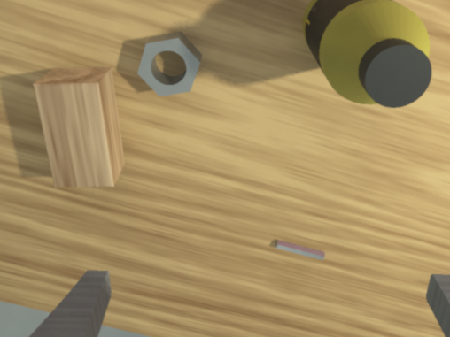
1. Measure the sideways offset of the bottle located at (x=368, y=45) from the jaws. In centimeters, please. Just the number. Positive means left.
-5.6
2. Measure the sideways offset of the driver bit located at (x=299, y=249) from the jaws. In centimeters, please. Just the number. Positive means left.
-4.9
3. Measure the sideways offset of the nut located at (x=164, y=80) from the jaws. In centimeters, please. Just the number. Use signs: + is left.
+5.8
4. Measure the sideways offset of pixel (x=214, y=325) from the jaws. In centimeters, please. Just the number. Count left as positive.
+2.5
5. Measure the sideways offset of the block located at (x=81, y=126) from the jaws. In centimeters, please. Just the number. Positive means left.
+11.3
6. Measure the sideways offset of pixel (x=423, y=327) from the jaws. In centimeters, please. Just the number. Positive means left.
-17.4
